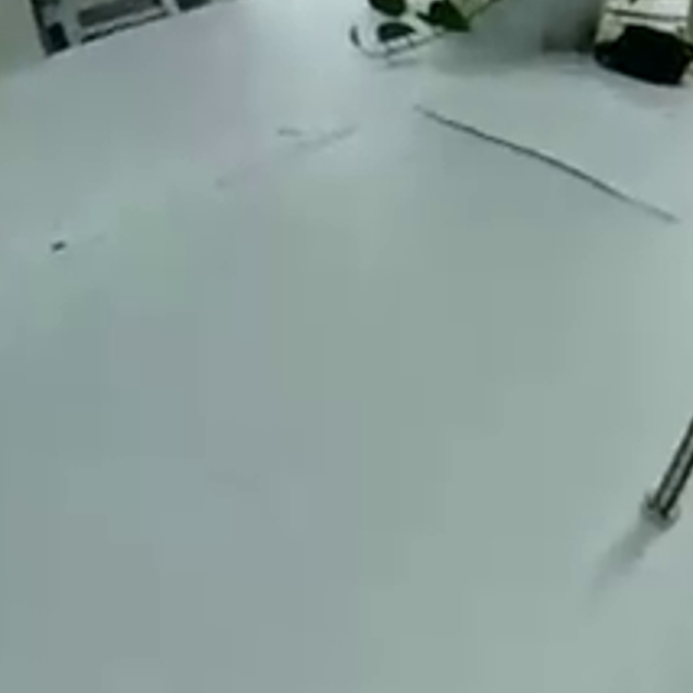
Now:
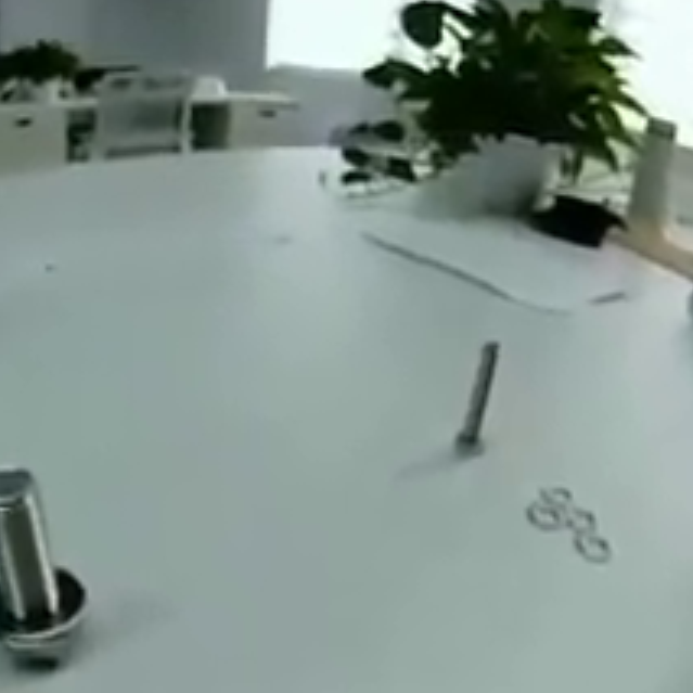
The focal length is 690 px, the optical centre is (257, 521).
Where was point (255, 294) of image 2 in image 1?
[332, 246]
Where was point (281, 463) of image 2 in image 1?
[449, 591]
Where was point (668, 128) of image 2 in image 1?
out of view
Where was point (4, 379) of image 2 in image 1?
[52, 479]
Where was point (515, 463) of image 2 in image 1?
out of view
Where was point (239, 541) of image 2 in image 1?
out of view
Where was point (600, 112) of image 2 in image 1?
out of view
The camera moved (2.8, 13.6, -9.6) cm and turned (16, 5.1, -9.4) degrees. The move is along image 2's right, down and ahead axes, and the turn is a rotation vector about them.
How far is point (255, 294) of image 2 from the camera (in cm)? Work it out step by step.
Same point in image 1: (332, 246)
Lens distortion: too large to triangulate
Depth: about 53.3 cm
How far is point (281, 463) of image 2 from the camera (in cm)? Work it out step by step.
Same point in image 1: (449, 591)
Lens distortion: small
With the camera's turn undone = (449, 591) rotated by (-16, -5.1, 9.4) degrees = (365, 821)
Parallax in y = 821 - 463 = 358 px
Pixels from centre = 821 - 521 = 300 px
Depth = (focal length * move down - pixels from centre * move ahead) / parallax = (690 * 13.6 - 300 * (-9.6)) / 358 = (9384 - (-2880)) / 358 = 12264 / 358 = 34.3 cm
